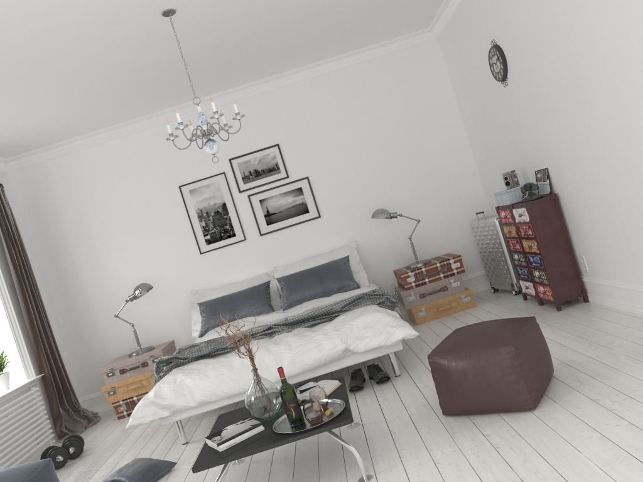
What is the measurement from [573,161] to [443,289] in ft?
6.44

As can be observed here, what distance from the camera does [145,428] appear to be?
16.3ft

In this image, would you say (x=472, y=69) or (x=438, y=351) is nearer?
(x=438, y=351)

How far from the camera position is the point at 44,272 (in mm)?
6301

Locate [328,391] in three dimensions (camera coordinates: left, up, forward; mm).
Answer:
(-41, -867, 3196)

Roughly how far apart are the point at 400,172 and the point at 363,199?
20.4 inches

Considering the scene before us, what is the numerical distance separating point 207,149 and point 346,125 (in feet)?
8.91

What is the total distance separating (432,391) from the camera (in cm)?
363

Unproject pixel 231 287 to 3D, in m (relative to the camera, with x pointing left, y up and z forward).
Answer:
(0.98, -0.51, 6.07)

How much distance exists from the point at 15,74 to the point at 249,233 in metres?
2.86

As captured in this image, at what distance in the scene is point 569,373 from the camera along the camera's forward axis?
3.22 meters

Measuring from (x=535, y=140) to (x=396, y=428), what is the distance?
277cm

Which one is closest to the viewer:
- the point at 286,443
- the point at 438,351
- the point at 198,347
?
the point at 286,443

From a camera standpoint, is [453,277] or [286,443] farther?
[453,277]

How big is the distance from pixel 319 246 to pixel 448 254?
143cm

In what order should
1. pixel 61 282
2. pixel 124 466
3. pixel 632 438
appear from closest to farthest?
pixel 632 438 < pixel 124 466 < pixel 61 282

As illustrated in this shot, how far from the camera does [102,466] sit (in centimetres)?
425

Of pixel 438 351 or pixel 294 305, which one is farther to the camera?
pixel 294 305

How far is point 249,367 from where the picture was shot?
4044 mm

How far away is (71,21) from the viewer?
3669mm

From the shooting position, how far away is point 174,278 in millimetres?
6329

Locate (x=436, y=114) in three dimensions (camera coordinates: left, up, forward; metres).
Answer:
(-1.31, 1.44, 6.35)

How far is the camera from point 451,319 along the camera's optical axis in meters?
5.48
